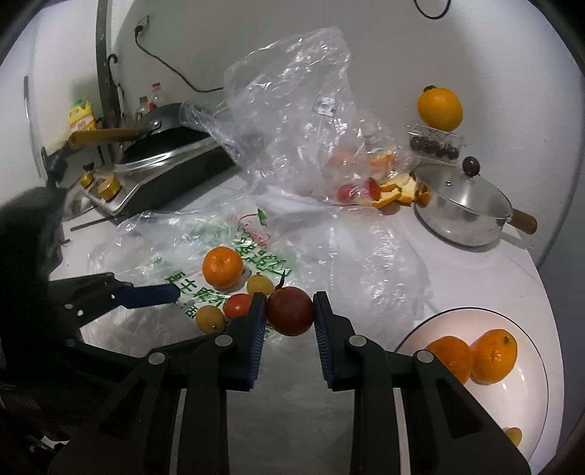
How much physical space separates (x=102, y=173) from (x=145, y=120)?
16.6 cm

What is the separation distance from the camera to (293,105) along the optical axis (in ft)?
0.896

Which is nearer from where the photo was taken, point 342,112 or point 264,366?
point 264,366

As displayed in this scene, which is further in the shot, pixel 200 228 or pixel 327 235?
pixel 200 228

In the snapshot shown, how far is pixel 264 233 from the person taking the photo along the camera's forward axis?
24.8 cm

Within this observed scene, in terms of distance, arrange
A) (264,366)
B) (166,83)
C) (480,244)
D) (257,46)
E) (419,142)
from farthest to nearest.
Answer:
1. (166,83)
2. (257,46)
3. (419,142)
4. (480,244)
5. (264,366)

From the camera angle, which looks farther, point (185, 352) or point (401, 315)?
point (401, 315)

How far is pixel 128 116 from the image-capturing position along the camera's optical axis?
747 millimetres

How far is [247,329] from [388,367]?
57 mm

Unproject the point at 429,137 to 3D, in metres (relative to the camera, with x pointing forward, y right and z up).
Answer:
(0.352, 0.279, 0.202)

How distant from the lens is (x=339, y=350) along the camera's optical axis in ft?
0.247

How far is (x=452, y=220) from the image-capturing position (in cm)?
22.7

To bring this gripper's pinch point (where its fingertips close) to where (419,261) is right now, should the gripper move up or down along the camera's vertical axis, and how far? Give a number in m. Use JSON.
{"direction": "up", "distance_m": 0.020}

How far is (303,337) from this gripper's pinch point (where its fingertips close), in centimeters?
5.9

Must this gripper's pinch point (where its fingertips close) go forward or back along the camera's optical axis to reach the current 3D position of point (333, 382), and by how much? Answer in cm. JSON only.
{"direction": "back", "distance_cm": 6.5}

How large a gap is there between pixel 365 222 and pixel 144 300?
194 millimetres

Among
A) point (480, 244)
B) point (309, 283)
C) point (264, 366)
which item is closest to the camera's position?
point (264, 366)

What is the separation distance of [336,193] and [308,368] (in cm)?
22.7

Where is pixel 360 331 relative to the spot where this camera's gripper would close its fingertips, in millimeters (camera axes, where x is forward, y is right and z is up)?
(5, 46, -24)

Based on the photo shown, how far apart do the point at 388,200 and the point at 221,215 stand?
0.740 feet

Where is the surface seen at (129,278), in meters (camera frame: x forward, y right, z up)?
(0.215, -0.186, -0.046)

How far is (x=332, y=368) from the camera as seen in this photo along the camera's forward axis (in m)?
0.068

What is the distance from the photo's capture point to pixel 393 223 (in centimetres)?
28.8

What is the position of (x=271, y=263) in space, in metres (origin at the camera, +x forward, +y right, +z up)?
(0.239, -0.019, -0.026)

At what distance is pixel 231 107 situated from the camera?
0.269 meters

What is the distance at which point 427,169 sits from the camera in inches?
10.94

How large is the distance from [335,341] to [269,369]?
0.313 feet
